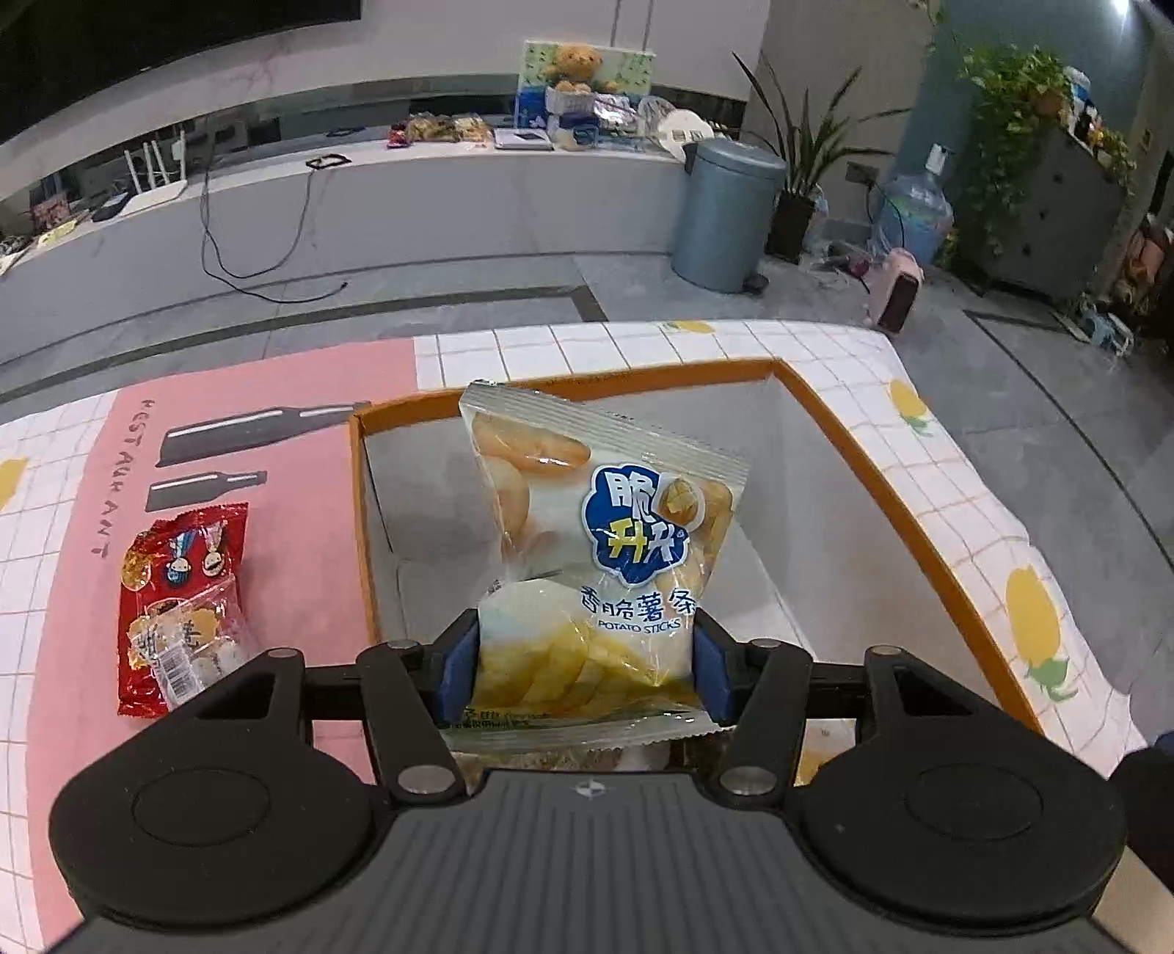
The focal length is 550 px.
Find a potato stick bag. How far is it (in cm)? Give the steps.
Position in the image: (613, 514)
Edges: (602, 411), (612, 719)
Apparent span = √((612 - 602)² + (719 - 411)²) = 308 px
Real span ≈ 7.8 cm
Distance from the camera = focal length · real span / apparent span = 550 · 7.8 / 308 = 13.9 cm
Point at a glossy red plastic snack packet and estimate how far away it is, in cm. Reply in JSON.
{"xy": [185, 555], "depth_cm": 23.8}
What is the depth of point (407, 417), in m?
0.214
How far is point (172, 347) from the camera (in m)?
1.028
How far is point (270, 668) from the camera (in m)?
0.081
